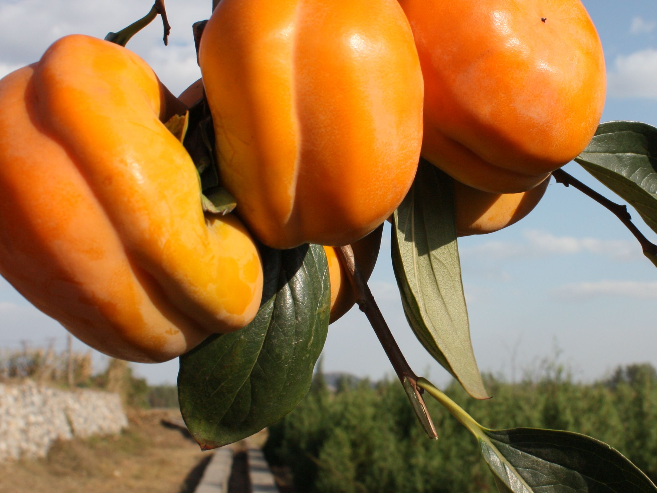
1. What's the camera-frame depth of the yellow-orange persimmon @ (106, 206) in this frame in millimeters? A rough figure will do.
185mm
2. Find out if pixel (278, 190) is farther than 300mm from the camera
no
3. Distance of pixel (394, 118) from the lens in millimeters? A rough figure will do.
198mm
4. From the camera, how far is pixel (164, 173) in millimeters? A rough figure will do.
189mm
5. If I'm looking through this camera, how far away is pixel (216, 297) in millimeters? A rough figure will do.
198mm
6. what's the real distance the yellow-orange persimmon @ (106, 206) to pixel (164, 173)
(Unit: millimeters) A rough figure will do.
13mm
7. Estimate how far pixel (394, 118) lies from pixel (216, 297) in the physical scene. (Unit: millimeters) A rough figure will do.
53mm
